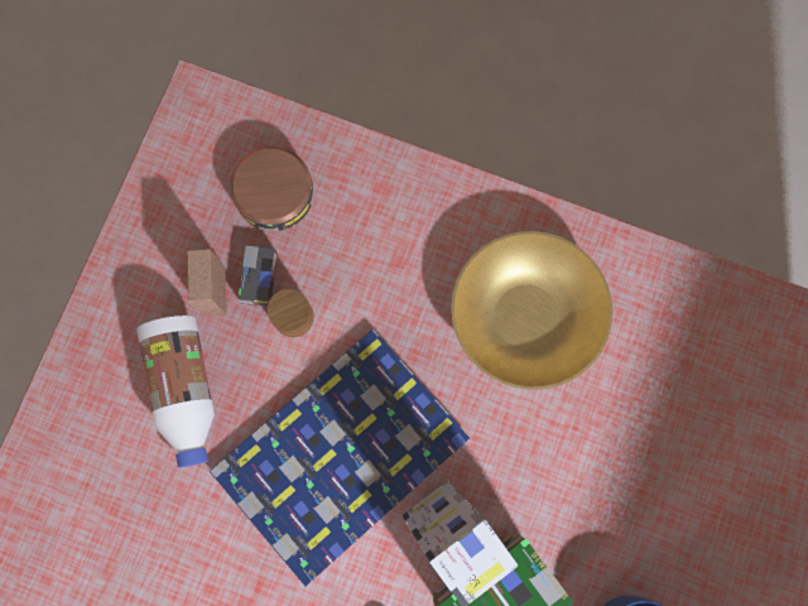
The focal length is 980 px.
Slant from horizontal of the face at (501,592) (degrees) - 0 deg
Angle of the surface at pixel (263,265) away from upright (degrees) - 90 deg
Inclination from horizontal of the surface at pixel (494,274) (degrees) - 42 deg
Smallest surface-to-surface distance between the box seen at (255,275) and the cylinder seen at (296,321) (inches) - 0.2 inches
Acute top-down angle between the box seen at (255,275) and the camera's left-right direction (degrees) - 84 deg
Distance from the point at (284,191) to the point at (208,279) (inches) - 5.1 inches
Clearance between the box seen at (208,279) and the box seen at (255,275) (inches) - 0.6 inches
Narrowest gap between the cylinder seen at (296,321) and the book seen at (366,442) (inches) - 1.8 inches
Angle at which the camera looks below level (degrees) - 79 deg
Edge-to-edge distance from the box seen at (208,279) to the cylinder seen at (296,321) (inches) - 1.9 inches
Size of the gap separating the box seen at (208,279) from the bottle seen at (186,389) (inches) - 0.3 inches
